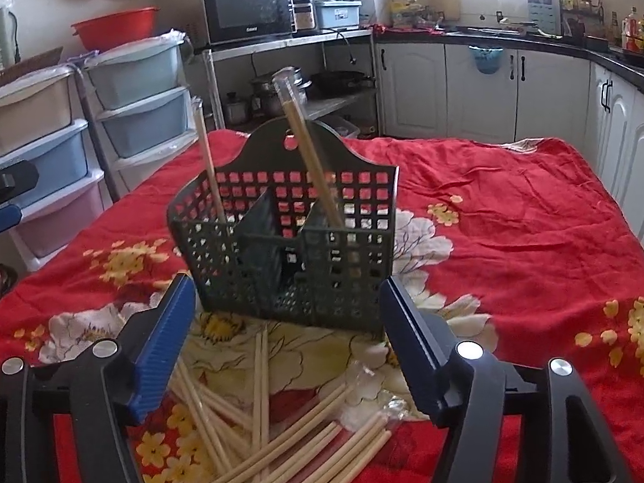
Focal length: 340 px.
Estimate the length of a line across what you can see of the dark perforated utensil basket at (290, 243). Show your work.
True size: about 14.5 cm
Edge pixels: (267, 319), (294, 152)
Size in the image = sqrt((294 - 267)^2 + (319 - 152)^2) = 169 px
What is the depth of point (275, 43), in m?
1.223
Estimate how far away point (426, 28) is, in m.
1.595
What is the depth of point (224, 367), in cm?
24.3
